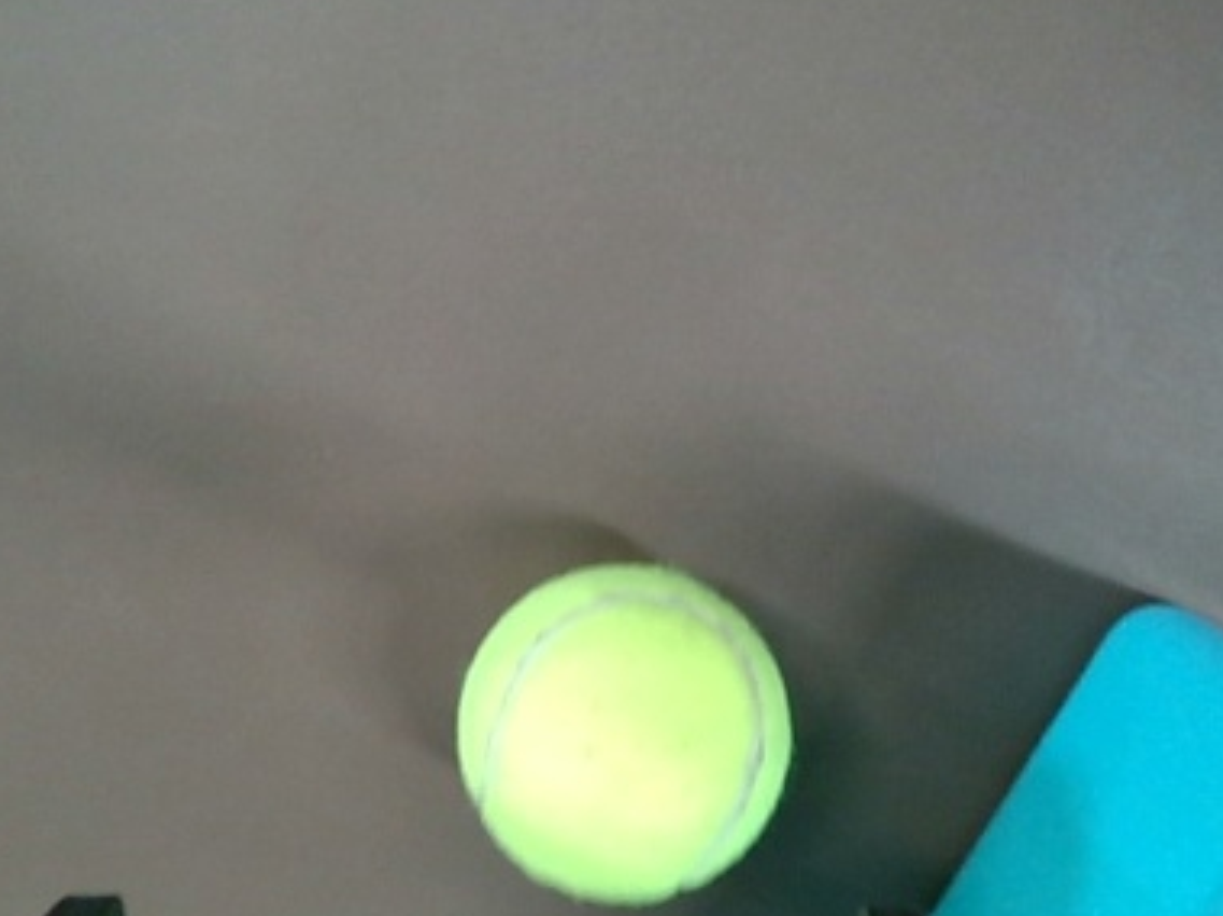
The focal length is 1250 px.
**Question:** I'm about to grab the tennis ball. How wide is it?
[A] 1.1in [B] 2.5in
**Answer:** [B]

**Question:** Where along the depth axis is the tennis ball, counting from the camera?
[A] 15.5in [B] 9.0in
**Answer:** [B]

